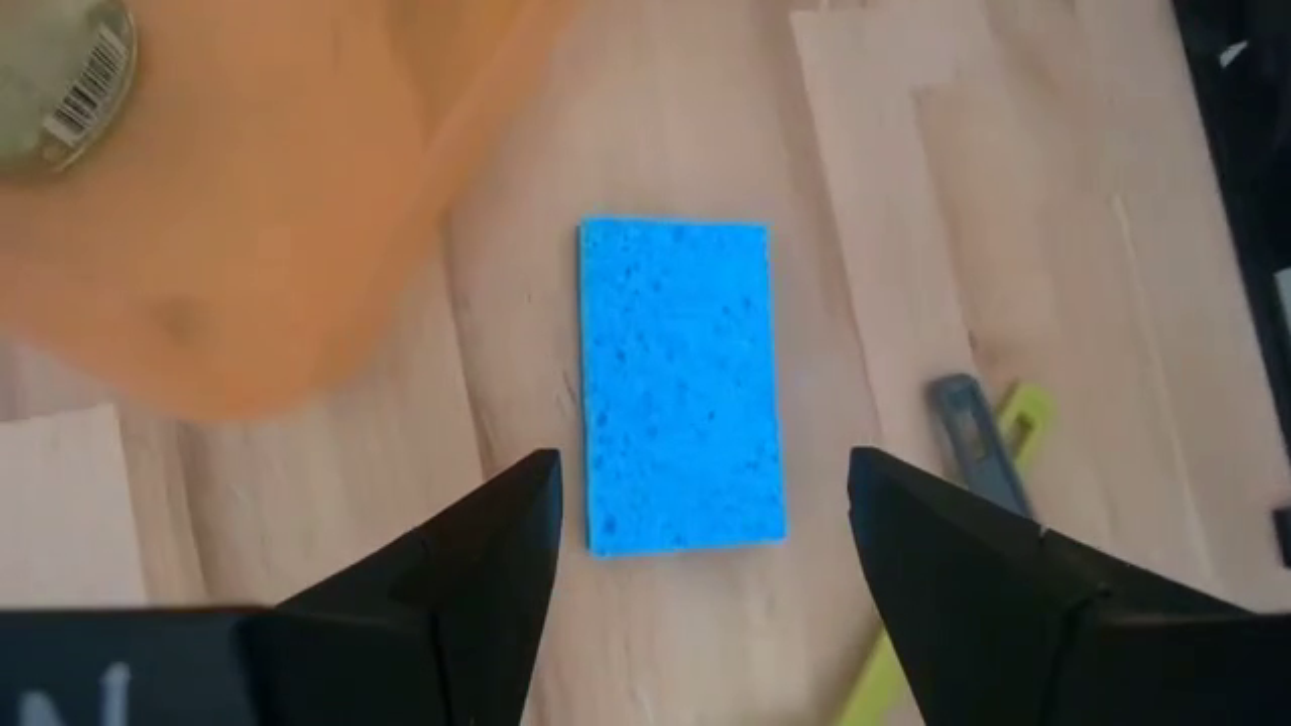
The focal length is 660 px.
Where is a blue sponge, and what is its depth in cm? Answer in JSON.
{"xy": [678, 355], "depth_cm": 20.3}
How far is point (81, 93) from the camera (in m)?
0.168
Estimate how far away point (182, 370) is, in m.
0.182
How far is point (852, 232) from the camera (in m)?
0.240
